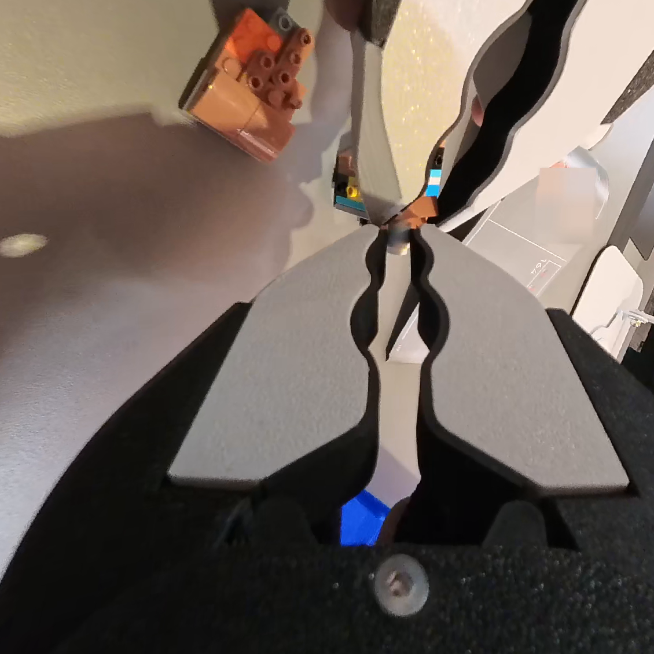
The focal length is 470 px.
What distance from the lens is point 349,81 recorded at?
0.184 m

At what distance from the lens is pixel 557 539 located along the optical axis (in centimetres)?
6.1

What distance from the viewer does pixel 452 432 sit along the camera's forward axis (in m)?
0.071

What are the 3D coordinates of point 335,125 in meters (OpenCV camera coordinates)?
(0.005, -0.087, 0.189)

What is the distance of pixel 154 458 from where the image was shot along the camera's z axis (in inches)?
2.93

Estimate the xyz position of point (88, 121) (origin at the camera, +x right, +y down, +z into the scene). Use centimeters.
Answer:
(-6.9, -6.3, 14.5)

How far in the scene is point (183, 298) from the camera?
0.610 ft

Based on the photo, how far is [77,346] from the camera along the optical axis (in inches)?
6.81

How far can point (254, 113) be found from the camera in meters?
0.155

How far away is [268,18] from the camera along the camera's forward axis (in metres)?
0.158

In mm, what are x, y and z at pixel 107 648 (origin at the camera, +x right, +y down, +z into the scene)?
(-20, 30, 54)

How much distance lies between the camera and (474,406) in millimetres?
74
